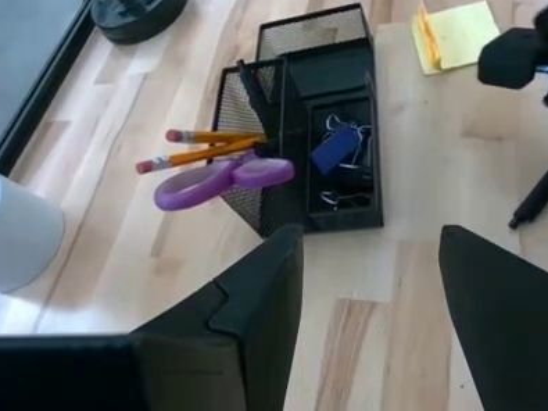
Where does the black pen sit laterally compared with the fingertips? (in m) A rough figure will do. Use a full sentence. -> With respect to the gripper tips, the lateral displacement of the black pen is 0.14 meters right.
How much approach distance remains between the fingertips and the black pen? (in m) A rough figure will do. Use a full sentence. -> The remaining forward travel before the fingers are even with the black pen is 0.21 meters.
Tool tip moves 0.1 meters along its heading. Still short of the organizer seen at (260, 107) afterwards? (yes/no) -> yes
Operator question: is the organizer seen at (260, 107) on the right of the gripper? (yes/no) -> no
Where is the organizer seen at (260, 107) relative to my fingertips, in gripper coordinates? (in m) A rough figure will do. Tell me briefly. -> Move 0.07 meters left, 0.02 meters down and 0.25 meters forward.
